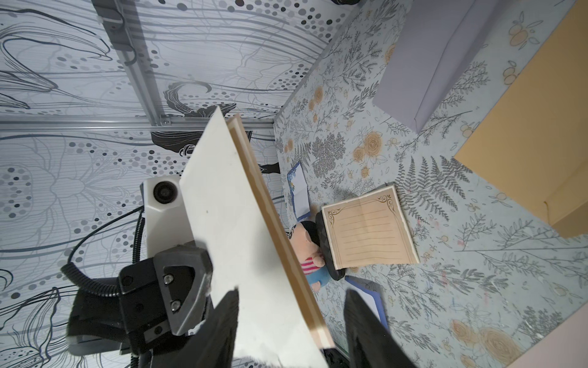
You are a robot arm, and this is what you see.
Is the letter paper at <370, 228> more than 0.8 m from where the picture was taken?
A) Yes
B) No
B

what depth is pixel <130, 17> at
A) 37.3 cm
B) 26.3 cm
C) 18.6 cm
A

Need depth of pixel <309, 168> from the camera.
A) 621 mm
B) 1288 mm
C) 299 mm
A

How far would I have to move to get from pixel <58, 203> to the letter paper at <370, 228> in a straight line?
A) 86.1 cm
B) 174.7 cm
A

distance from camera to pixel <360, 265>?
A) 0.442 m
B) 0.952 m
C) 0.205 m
A

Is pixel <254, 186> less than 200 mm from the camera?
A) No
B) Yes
B

